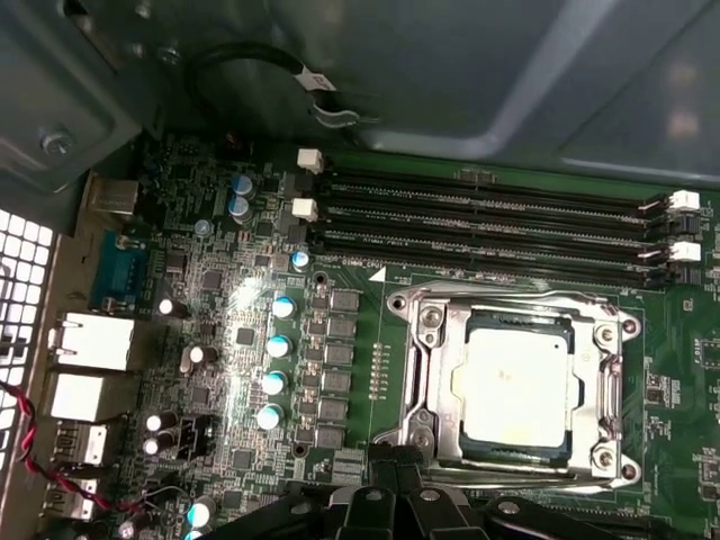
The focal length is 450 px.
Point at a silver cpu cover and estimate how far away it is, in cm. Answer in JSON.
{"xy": [513, 399], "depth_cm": 16.6}
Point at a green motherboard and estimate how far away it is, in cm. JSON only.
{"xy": [228, 272], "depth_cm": 17.9}
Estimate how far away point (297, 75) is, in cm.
14.5
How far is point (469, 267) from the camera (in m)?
0.181
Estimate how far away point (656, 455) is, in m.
0.172
